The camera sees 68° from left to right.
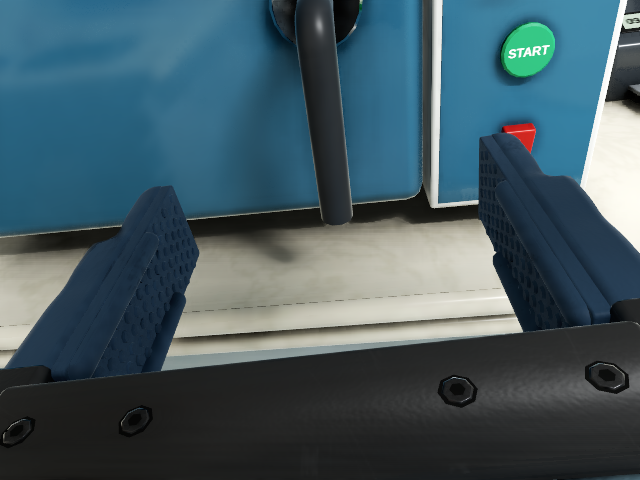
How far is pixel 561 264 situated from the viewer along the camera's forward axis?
0.089m

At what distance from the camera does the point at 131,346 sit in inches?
4.46

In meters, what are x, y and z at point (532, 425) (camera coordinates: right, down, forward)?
(0.024, 0.021, 0.054)

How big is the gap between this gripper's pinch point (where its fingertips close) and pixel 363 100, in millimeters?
142

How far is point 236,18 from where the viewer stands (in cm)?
25.2

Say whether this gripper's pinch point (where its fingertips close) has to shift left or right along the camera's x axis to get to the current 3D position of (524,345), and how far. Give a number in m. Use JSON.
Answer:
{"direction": "right", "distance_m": 0.025}

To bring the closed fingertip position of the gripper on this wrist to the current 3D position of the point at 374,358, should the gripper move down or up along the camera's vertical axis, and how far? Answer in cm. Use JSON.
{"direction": "down", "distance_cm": 3.0}

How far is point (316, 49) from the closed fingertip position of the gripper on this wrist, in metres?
0.091

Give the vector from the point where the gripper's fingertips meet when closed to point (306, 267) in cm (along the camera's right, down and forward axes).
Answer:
(-1.1, 3.1, 16.3)

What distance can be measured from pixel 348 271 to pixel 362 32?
0.467 feet

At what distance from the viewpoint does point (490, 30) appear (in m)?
0.252

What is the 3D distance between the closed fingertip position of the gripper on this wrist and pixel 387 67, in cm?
14.4

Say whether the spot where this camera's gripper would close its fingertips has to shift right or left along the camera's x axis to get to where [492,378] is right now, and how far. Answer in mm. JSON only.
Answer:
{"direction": "right", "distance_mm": 20}

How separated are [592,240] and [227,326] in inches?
9.12

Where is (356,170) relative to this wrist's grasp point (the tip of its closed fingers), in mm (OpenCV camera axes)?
(21, -31, 149)

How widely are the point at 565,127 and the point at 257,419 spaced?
283 mm

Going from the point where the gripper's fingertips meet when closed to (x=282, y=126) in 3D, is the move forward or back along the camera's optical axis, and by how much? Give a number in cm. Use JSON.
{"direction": "forward", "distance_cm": 13.3}

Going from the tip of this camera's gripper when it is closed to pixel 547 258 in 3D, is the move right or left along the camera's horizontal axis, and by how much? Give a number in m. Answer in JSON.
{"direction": "right", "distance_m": 0.042}

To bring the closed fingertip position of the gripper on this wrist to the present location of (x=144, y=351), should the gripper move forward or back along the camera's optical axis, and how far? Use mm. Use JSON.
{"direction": "back", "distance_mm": 33}

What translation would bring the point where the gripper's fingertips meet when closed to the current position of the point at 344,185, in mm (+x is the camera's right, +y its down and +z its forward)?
(11, -16, 98)
